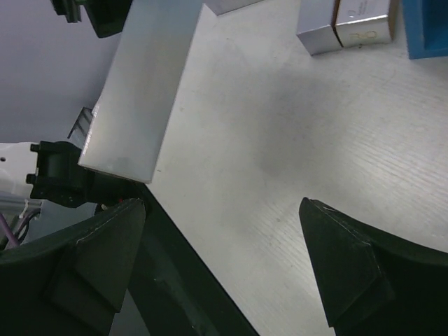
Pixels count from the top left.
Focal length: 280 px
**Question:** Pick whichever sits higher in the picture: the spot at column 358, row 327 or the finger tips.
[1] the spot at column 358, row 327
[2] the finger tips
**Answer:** 2

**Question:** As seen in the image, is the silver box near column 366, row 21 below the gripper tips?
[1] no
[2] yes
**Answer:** 1

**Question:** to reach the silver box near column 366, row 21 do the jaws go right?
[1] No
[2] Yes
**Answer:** 2

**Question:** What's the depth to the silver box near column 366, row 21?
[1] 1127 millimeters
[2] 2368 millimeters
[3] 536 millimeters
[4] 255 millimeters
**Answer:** 4

